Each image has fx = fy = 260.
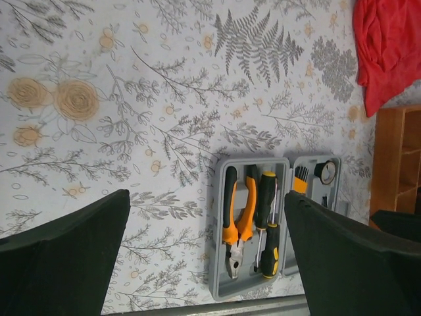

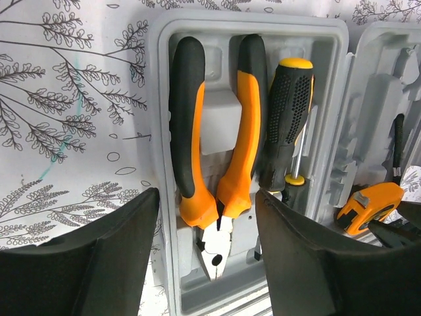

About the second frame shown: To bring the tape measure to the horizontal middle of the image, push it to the left.
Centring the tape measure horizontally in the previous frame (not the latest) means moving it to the left.
